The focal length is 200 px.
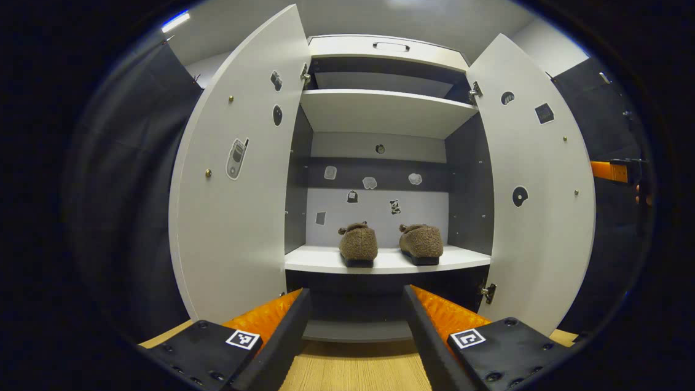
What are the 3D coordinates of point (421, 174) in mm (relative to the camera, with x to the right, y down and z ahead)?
(253, -84, 640)

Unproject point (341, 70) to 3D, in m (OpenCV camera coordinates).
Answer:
(-0.025, -0.442, 0.497)

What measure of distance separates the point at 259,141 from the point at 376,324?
0.565 metres

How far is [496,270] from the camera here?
32.6 centimetres

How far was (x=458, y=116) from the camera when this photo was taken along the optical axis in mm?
448

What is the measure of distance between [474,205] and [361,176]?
376 mm

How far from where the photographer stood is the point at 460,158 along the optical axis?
1.804ft

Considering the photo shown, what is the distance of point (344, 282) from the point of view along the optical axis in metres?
0.601

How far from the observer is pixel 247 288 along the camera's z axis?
21.7cm

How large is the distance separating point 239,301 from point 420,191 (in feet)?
2.030

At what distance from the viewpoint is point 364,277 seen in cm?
59.7

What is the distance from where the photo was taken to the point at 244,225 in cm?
22.9

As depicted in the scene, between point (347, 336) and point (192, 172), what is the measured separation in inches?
20.19

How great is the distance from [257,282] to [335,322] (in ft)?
1.132

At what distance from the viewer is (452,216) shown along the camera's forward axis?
1.968 feet

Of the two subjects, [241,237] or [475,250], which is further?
[475,250]

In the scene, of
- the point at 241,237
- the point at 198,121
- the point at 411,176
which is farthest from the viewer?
the point at 411,176

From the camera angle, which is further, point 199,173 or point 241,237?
point 241,237

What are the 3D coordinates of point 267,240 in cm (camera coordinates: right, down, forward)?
(-13.4, 8.3, 29.9)

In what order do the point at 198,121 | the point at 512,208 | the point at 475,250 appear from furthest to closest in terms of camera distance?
1. the point at 475,250
2. the point at 512,208
3. the point at 198,121

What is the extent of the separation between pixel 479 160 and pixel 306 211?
562 millimetres

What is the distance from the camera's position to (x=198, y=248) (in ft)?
0.446
